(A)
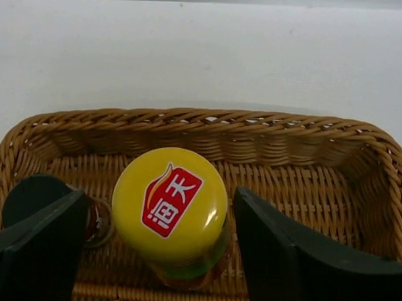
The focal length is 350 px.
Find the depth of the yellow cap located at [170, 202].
Approximately 9.3 centimetres
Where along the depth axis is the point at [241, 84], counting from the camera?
Approximately 33.3 centimetres
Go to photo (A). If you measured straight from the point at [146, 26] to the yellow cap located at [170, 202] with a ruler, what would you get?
Approximately 30.6 centimetres
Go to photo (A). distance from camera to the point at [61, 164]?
Approximately 29.4 centimetres
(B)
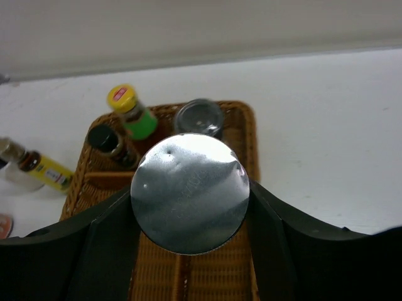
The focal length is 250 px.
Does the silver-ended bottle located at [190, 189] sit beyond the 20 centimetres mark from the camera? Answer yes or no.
No
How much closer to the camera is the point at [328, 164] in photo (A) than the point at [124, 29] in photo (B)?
24.0 centimetres
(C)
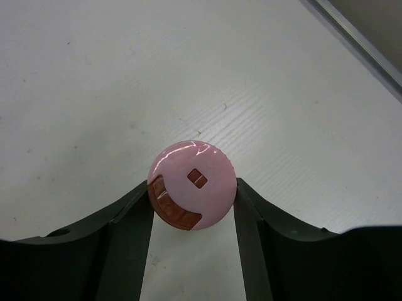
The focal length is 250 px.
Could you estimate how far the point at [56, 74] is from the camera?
Approximately 26.0 centimetres
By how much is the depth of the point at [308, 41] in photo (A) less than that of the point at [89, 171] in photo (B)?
6.4 centimetres
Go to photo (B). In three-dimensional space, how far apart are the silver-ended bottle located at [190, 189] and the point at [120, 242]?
Approximately 3.8 centimetres
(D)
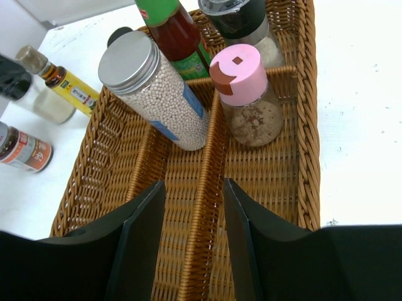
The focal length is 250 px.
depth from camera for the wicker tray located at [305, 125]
Approximately 22.9 centimetres
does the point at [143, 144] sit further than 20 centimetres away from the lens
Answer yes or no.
Yes
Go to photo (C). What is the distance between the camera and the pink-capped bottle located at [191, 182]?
Approximately 12.4 centimetres
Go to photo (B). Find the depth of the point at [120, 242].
Approximately 10.4 centimetres
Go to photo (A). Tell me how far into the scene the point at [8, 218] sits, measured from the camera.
Approximately 17.9 centimetres
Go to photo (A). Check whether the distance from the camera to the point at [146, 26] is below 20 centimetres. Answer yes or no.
No
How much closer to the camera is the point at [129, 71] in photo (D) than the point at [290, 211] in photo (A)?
7.9 centimetres
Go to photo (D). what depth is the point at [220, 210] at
Approximately 27.8 centimetres
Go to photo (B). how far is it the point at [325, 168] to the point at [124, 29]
Approximately 48.3 centimetres
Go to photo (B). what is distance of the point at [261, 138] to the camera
Approximately 43.2 centimetres
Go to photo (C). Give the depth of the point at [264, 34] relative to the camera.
Approximately 26.3 centimetres
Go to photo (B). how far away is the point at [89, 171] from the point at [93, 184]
Approximately 2.3 centimetres
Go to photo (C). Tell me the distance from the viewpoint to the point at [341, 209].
Approximately 22.8 centimetres
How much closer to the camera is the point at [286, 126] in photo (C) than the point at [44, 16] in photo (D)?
46.1 centimetres
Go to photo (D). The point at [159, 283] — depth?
Approximately 27.7 centimetres
